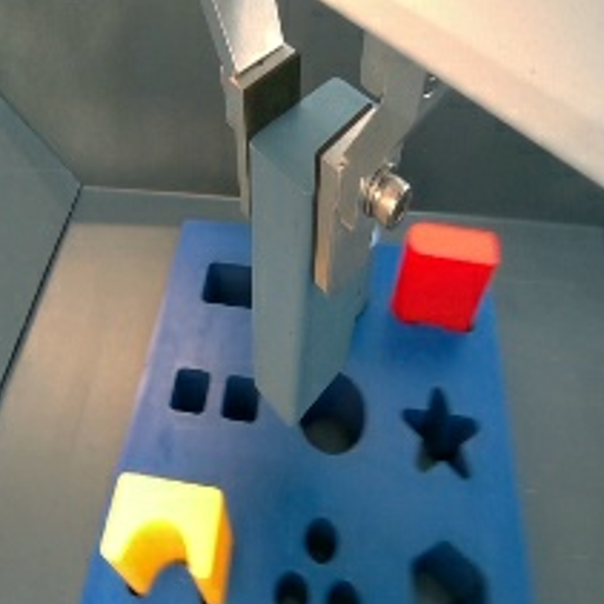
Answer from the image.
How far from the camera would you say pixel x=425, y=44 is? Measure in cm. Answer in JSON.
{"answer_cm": 7.6}
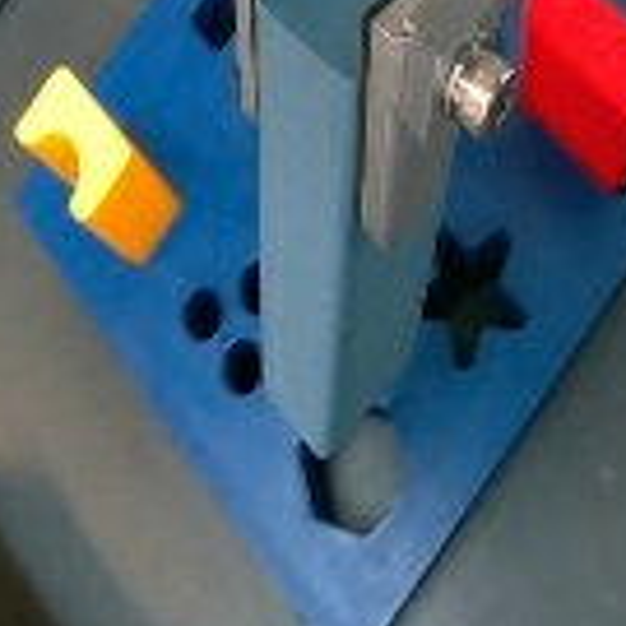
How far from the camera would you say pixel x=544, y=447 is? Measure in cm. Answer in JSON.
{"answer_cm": 31.9}
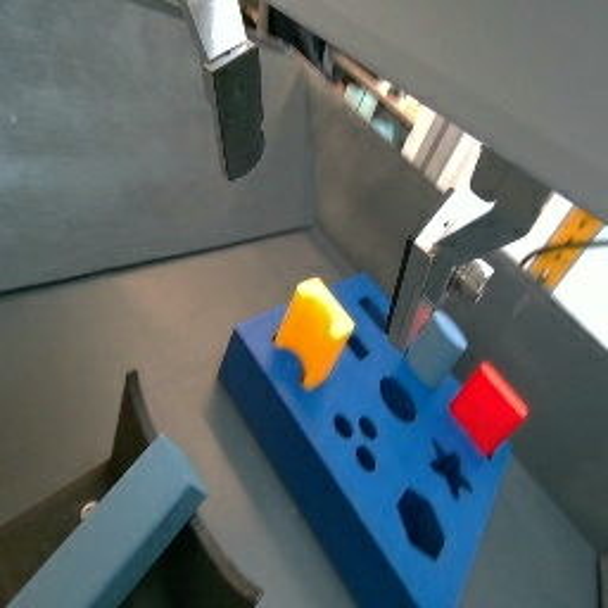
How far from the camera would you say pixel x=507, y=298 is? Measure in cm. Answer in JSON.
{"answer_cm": 48.7}
